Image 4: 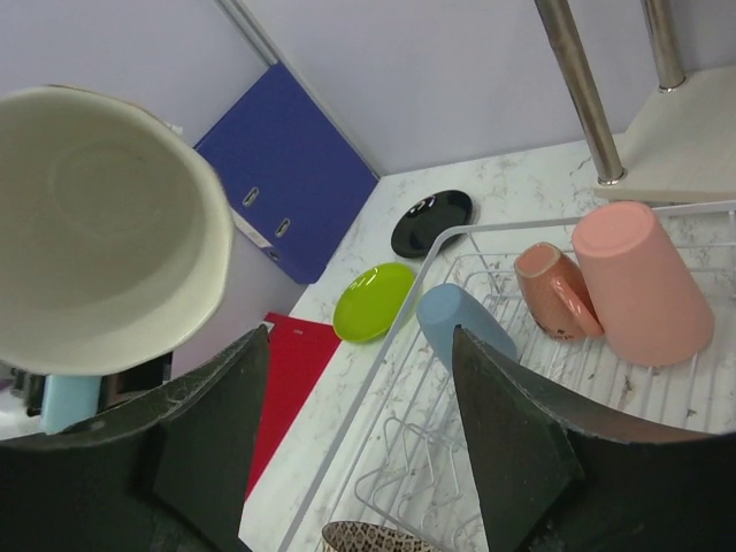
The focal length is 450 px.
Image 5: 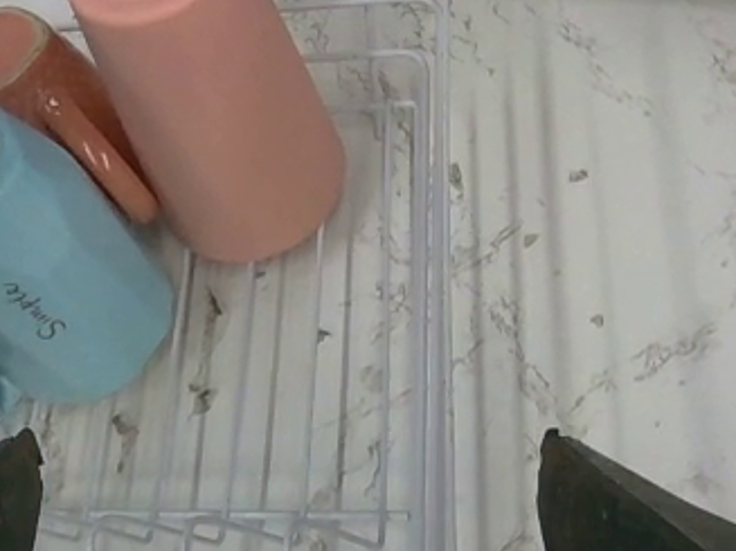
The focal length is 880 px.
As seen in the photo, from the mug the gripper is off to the right.
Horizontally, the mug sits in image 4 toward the right.
